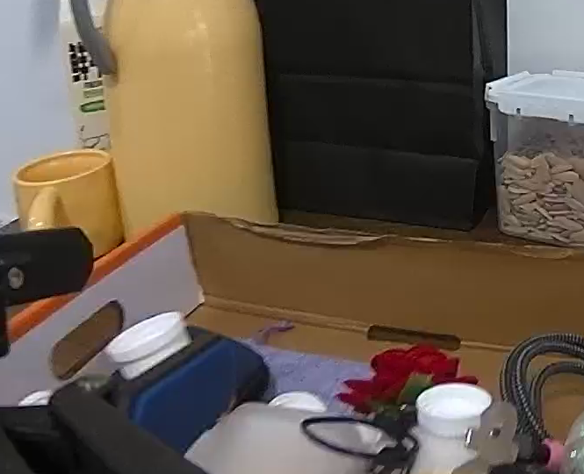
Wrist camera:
In the comparison between pixel column 146, row 24 and pixel column 417, row 220, the closer to the camera is pixel column 146, row 24.
The depth of pixel column 452, row 204 is 544 mm.
The segment joining pixel column 469, row 353 and pixel column 452, row 204 has a length of 198 mm.
The photo places pixel column 338, row 125 at a depth of 579 mm.
The depth of pixel column 469, row 353 is 374 mm.
Measured from the camera, pixel column 382, row 392 is 273 mm away.
